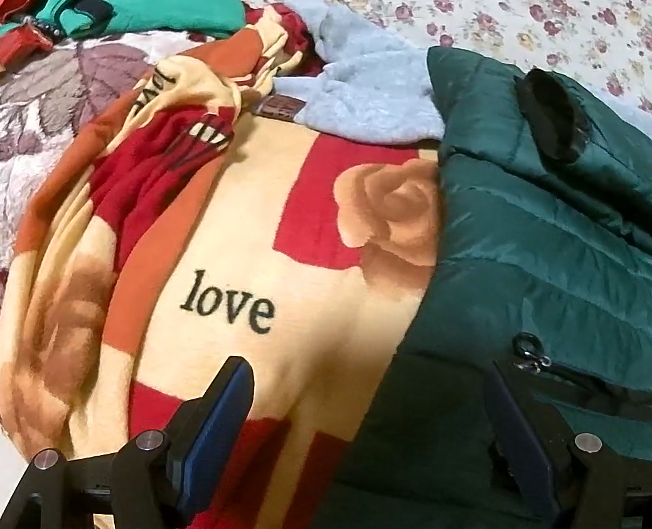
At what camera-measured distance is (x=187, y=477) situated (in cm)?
6.8

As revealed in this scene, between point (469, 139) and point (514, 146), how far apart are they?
0.094ft

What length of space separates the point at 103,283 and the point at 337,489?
154 millimetres

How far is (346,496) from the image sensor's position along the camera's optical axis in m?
0.11

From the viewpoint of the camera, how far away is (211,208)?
0.24 m

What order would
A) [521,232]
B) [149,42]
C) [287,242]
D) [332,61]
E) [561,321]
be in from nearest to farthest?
[561,321] → [521,232] → [287,242] → [149,42] → [332,61]

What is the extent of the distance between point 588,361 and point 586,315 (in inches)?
0.97

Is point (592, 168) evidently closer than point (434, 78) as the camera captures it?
Yes

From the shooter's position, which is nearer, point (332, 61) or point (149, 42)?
point (149, 42)

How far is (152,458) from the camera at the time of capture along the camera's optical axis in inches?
2.70

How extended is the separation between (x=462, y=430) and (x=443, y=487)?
21 mm

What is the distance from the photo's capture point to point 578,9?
1.163ft

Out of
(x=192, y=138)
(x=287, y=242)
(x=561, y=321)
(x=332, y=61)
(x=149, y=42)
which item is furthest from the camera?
(x=332, y=61)

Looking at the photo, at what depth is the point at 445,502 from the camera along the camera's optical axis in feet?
0.34

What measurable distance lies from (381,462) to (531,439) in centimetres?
5.9

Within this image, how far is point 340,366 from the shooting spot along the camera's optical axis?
0.545ft

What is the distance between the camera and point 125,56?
275mm

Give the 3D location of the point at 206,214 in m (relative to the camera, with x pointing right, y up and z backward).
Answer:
(-0.075, 0.032, -0.234)

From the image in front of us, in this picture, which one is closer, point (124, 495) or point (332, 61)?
point (124, 495)

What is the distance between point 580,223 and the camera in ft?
0.63

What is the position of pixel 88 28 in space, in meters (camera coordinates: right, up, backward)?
(-0.229, 0.218, -0.260)

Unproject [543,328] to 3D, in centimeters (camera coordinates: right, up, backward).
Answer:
(9.0, -2.7, -14.1)

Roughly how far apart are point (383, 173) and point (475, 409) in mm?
193
